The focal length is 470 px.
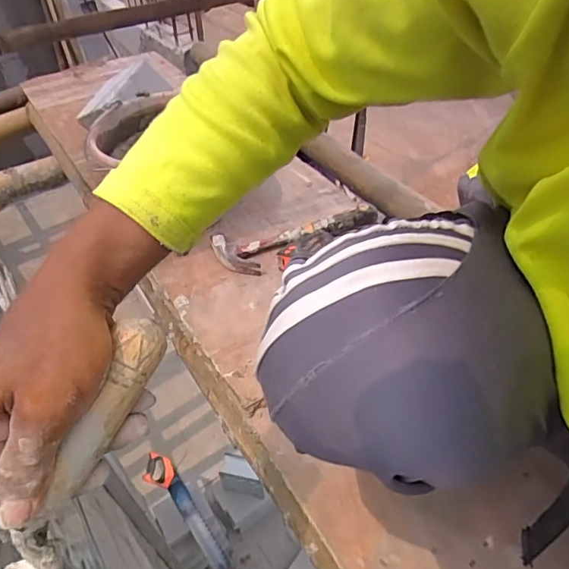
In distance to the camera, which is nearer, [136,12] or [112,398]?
[112,398]

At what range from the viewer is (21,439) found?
0.21m

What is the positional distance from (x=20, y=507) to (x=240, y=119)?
22.9 centimetres

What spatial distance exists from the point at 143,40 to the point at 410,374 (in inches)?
88.72

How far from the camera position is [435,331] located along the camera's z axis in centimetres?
19.0

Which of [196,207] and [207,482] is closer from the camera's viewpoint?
[196,207]

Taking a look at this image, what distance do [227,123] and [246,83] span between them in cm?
2.6

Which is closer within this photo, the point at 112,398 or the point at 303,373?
the point at 303,373

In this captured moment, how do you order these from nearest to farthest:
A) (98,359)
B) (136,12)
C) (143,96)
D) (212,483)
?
1. (98,359)
2. (143,96)
3. (136,12)
4. (212,483)

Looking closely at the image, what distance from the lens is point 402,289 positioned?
20.0 centimetres

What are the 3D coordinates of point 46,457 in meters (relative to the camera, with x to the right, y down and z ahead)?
(-0.109, 0.080, 0.216)

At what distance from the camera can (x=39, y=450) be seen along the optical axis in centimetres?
21.2

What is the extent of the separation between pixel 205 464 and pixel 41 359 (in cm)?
260.7

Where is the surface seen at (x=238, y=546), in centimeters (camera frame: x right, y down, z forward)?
(-21.6, 123.2, 223.5)

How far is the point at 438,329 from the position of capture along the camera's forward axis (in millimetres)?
191

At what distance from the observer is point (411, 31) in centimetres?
20.9

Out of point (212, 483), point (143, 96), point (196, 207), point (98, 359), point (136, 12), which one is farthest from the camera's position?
point (212, 483)

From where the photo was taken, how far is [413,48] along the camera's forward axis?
216mm

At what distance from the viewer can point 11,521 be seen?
0.22 m

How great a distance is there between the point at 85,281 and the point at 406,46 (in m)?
0.19

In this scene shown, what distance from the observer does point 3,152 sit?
1.31 meters

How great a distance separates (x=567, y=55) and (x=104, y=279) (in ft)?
0.75

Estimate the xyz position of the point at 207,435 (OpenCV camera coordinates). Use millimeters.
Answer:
(-446, 875, 2736)
